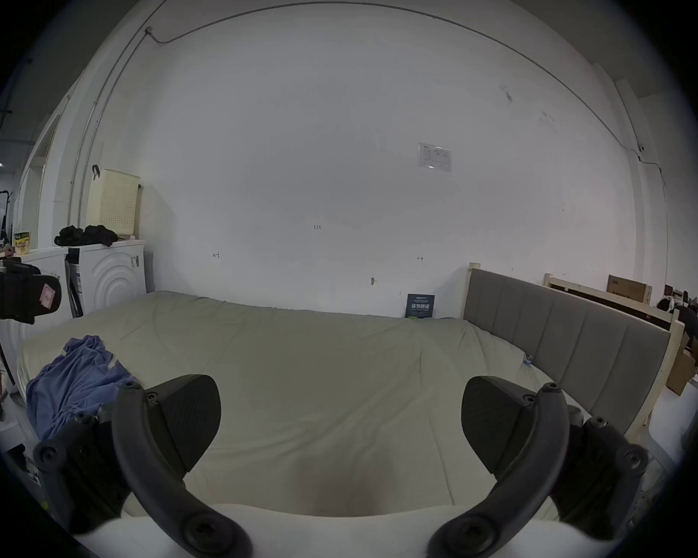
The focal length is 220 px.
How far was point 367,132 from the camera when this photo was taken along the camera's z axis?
1.09m

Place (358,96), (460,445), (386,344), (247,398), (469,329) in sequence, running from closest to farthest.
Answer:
(460,445), (247,398), (386,344), (469,329), (358,96)

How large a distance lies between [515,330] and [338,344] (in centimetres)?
73.0

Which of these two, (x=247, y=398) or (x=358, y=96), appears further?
(x=358, y=96)

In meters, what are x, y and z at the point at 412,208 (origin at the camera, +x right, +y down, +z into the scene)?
(0.368, -0.405, 1.173)

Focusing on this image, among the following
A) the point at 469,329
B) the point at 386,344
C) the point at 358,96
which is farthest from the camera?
the point at 358,96

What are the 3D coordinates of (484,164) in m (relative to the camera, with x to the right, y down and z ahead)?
(0.904, -0.747, 1.128)

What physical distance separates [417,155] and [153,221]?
1876 millimetres

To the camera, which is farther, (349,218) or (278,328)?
(349,218)

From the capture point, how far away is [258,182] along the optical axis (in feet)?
3.69

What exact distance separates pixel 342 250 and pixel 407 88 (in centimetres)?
118.3

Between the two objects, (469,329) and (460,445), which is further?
(469,329)

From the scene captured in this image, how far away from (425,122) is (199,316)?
167.6 cm

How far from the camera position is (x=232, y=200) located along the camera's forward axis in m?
1.14

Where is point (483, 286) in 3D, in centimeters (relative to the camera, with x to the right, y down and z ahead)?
(70.4, 4.1, 100.3)

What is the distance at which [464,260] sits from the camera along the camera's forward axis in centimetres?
122.6

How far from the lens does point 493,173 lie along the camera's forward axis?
1.14 m

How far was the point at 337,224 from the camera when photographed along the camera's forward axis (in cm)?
118.0

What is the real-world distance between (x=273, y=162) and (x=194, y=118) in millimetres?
827

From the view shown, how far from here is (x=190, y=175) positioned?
1092 mm

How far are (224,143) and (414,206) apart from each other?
4.139ft

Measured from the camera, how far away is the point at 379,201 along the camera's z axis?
1164 mm

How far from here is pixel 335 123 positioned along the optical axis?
1.08 metres
